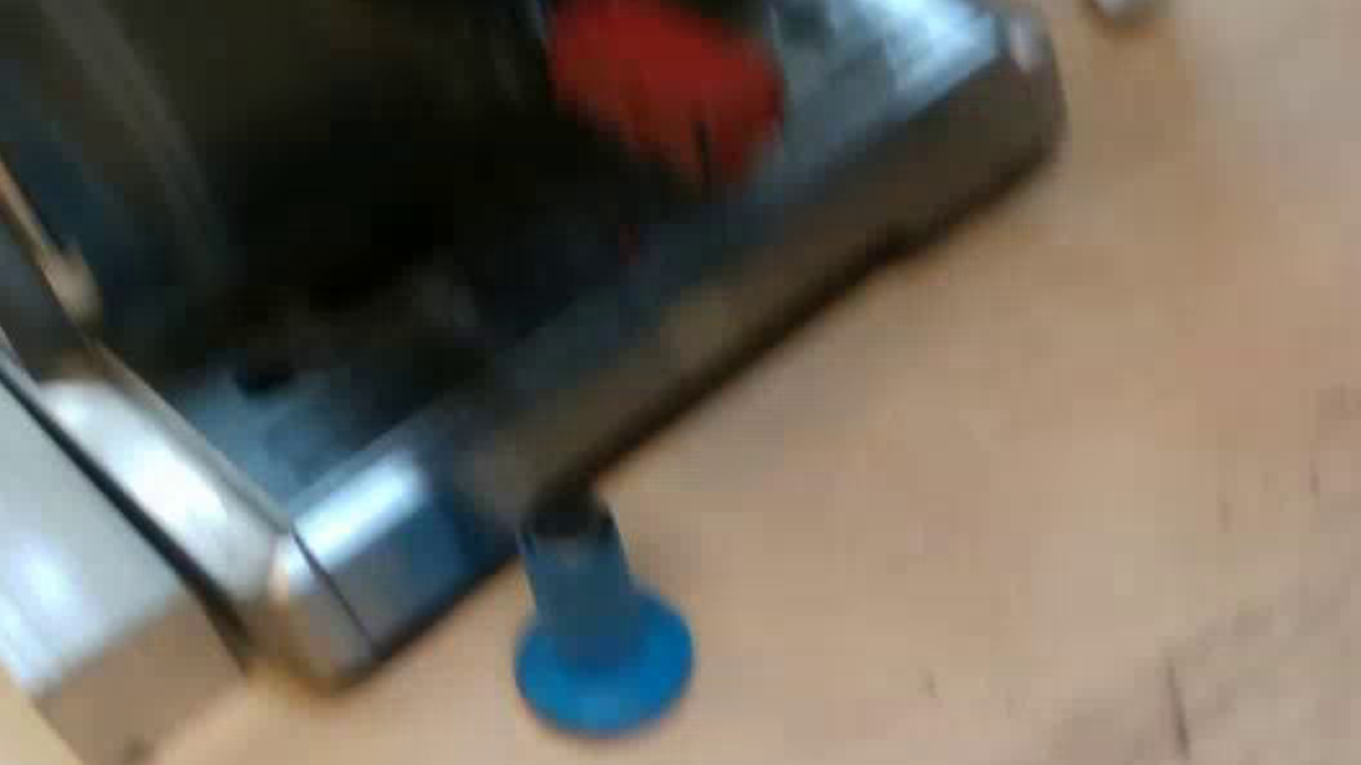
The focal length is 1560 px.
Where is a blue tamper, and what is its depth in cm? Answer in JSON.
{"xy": [601, 640], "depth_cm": 40.8}
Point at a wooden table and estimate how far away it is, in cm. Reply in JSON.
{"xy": [949, 627], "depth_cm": 43.2}
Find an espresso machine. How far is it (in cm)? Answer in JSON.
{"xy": [125, 511], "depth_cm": 45.9}
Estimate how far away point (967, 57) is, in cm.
49.4
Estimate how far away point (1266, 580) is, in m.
0.422
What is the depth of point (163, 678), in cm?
44.2
